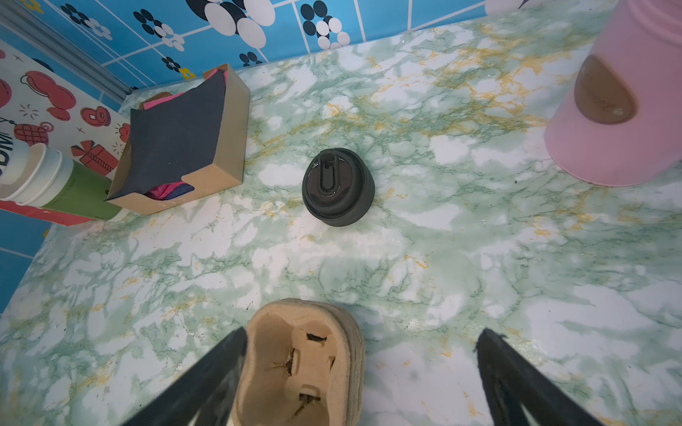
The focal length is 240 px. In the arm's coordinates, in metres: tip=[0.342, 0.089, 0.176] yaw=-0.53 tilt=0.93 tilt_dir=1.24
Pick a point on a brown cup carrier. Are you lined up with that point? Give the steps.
Brown cup carrier: at (304, 364)
Going straight down, the gripper lands at: (398, 336)
Error right in the image ≈ -0.086 m
Error up in the image ≈ -0.024 m
Image right, in the arm's axes = (cos(yaw), sin(yaw)) = (cos(-0.53), sin(-0.53)) = (0.863, -0.506)
Image up, in the arm's axes = (-sin(yaw), cos(yaw)) = (0.506, 0.863)
Move = error right · image right + error up · image up = -0.086 · (0.863, -0.506) + (-0.024) · (0.506, 0.863) = (-0.086, 0.023) m
New position = tip + move = (0.342, 0.089) + (-0.086, 0.023) = (0.256, 0.112) m
Distance to move = √((-0.086)² + 0.023²) = 0.089 m
Lined up (within 0.02 m)? 0.089 ≥ 0.02, so no
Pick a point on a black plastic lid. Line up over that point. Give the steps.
Black plastic lid: at (337, 179)
Going straight down, the gripper lands at: (398, 336)
Error right in the image ≈ -0.056 m
Error up in the image ≈ 0.153 m
Image right, in the arm's axes = (cos(yaw), sin(yaw)) = (cos(-0.53), sin(-0.53)) = (0.863, -0.506)
Image up, in the arm's axes = (-sin(yaw), cos(yaw)) = (0.506, 0.863)
Move = error right · image right + error up · image up = -0.056 · (0.863, -0.506) + 0.153 · (0.506, 0.863) = (0.029, 0.160) m
New position = tip + move = (0.342, 0.089) + (0.029, 0.160) = (0.371, 0.249) m
Distance to move = √(0.029² + 0.160²) = 0.163 m
Lined up already (within 0.02 m)? 0.163 ≥ 0.02, so no
